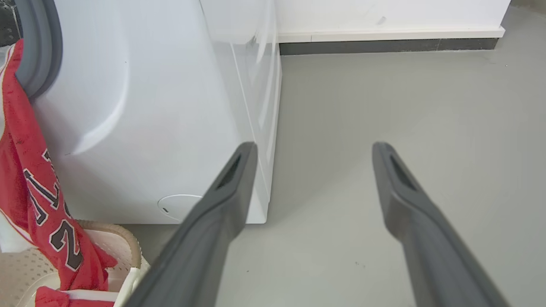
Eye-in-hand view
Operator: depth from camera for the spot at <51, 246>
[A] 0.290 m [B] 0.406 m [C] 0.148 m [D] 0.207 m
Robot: [B] 0.406 m
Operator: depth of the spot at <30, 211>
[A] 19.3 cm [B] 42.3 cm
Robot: [B] 42.3 cm
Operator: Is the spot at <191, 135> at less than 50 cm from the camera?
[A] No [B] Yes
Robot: [B] Yes
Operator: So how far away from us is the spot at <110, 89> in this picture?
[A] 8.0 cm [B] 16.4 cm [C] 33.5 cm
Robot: [C] 33.5 cm
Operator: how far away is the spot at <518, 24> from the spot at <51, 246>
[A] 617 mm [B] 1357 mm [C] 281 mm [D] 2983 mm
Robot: [B] 1357 mm
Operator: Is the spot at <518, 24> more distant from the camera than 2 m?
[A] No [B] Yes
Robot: [A] No
